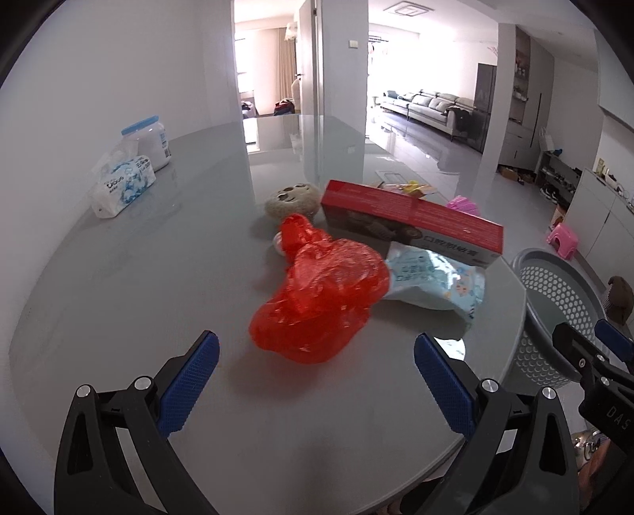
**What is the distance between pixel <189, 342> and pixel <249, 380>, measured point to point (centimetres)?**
Roughly 7.0 centimetres in a straight line.

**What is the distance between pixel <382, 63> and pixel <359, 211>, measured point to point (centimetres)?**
Roughly 702.3 centimetres in a straight line.

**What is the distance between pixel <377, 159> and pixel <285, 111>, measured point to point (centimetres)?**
Roughly 373.4 centimetres in a straight line.

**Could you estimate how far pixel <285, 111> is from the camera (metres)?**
The depth is 3.393 metres.

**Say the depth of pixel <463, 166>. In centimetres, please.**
Depth: 260.7 centimetres.

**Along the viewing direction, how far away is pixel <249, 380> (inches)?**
6.7 inches.

